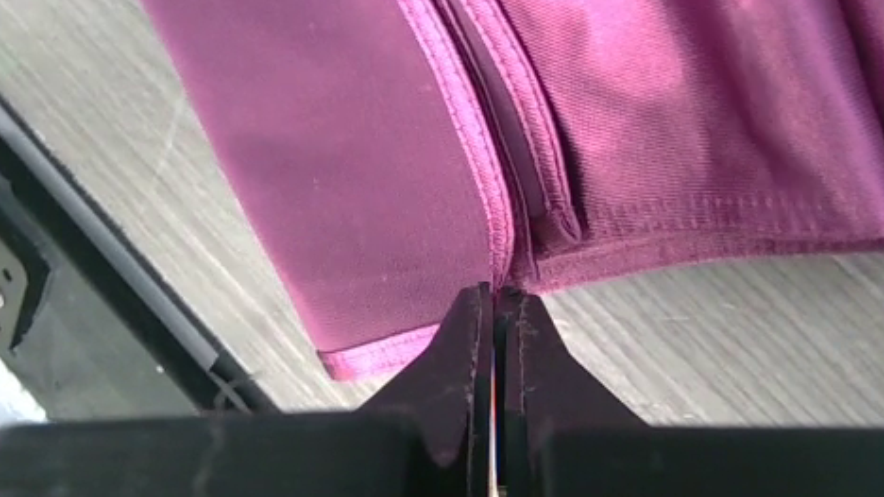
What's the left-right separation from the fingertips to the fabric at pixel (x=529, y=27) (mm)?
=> Right by 5 mm
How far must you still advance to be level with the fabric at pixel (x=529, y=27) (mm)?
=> Approximately 41 mm
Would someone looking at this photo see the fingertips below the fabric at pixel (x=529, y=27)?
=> Yes
